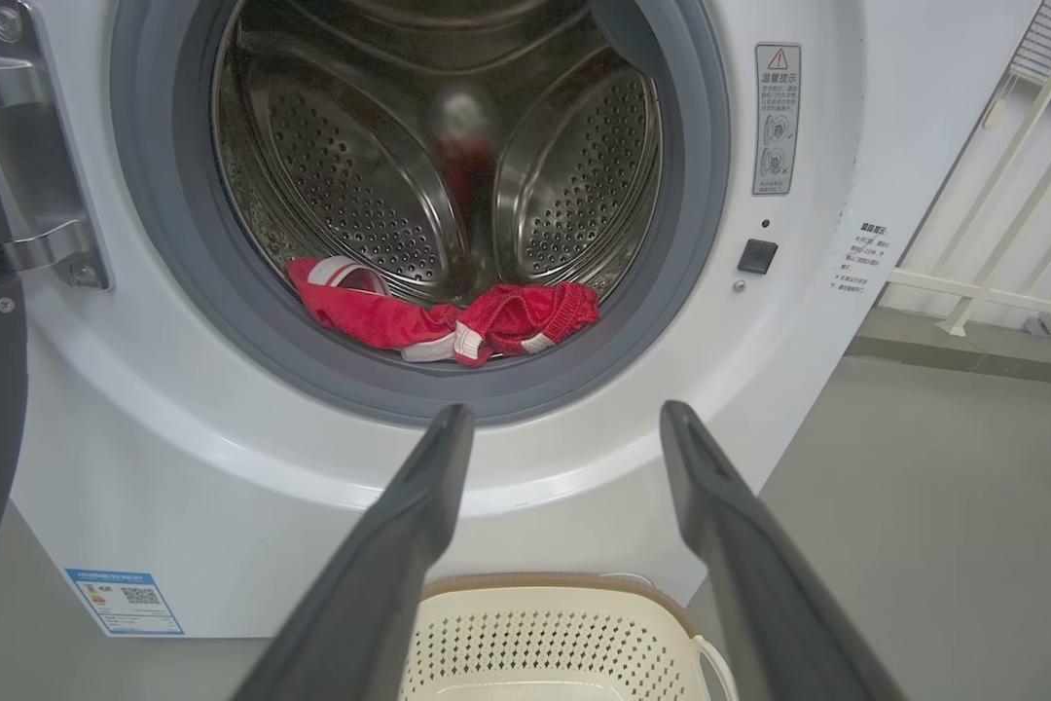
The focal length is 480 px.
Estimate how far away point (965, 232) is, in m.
1.409
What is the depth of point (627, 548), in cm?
47.2
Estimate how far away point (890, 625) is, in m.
0.679
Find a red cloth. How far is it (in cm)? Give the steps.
Location: (519, 319)
Edge pixels: (304, 303), (576, 330)
Size in pixels = sqrt((576 - 304)^2 + (330 - 303)^2) = 273 px
Actual size: about 21.4 cm
Depth = focal length * actual size / size in pixels = 480 * 21.4 / 273 = 37.6 cm
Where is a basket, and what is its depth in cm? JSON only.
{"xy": [523, 636], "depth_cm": 50.1}
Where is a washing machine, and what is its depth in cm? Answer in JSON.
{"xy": [683, 154], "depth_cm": 28.4}
